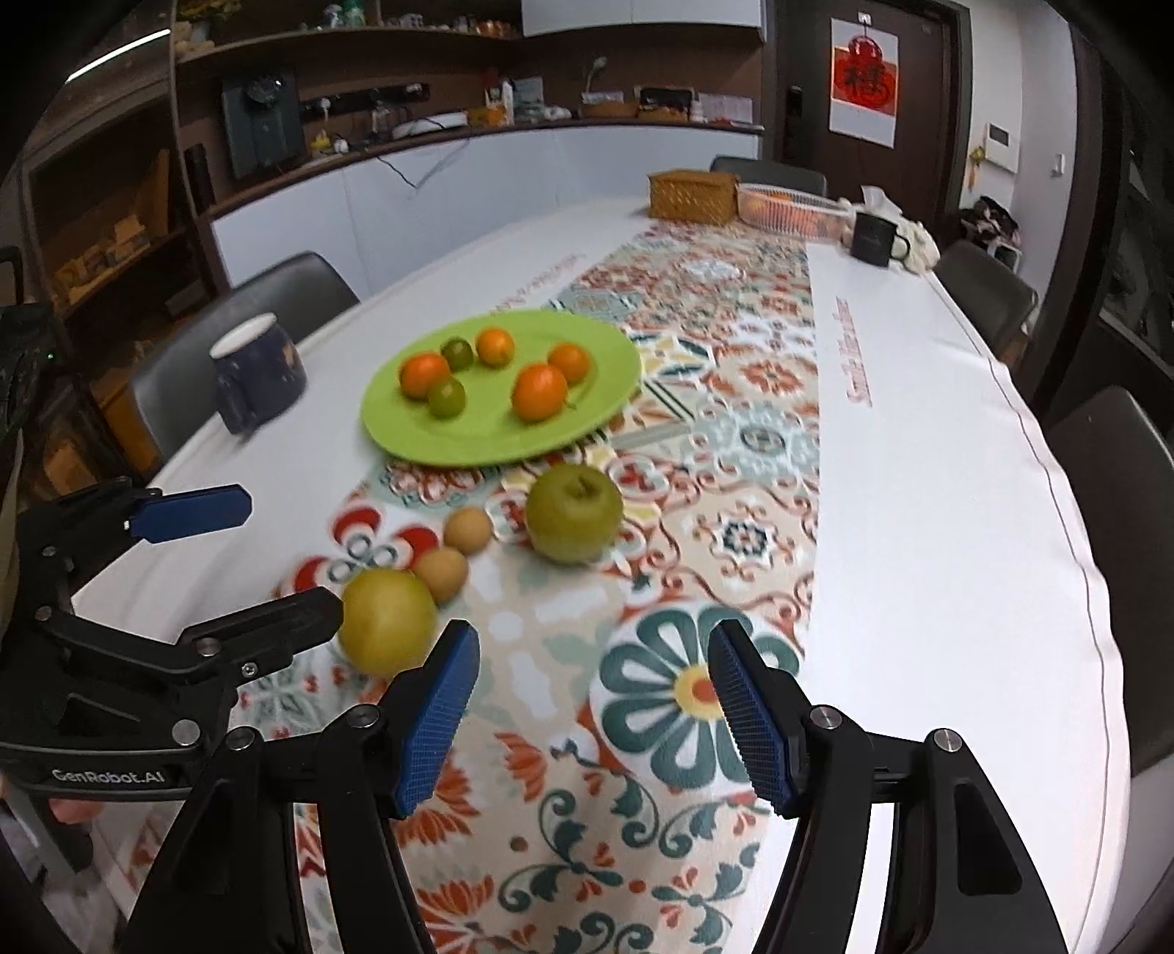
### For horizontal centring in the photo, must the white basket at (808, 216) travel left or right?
left

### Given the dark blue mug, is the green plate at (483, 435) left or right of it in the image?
right

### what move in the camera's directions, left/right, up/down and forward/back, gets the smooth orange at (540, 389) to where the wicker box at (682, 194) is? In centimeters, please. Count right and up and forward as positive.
[20.7, 53.0, 43.3]

